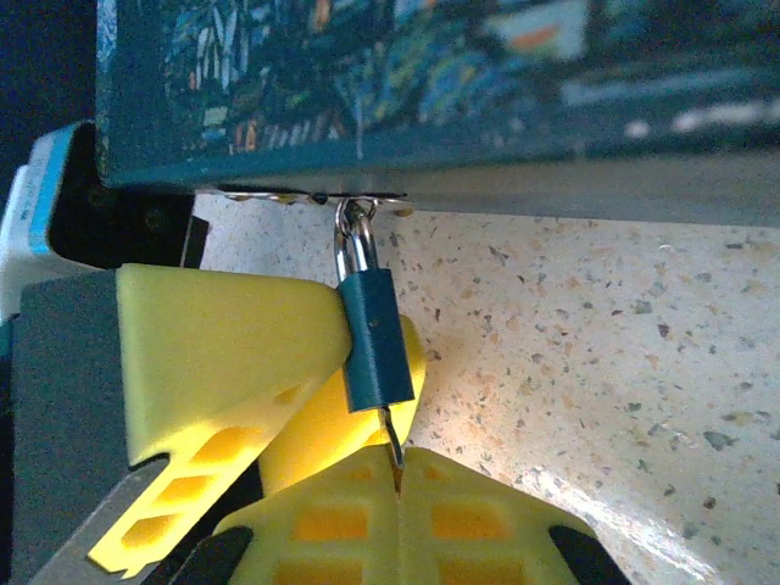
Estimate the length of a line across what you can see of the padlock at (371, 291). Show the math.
True size ≈ 3.7 cm
Edge pixels: (364, 208), (381, 408)
Apparent size = √((381 - 364)² + (408 - 208)²) = 201 px
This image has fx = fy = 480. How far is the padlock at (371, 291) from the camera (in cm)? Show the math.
Depth = focal length × true size / apparent size = 480 × 3.7 / 201 = 8.8 cm
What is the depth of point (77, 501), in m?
0.072
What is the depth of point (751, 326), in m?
0.080
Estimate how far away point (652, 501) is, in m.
0.093
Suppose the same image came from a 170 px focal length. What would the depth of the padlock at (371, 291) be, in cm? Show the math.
Depth = focal length × true size / apparent size = 170 × 3.7 / 201 = 3.1 cm
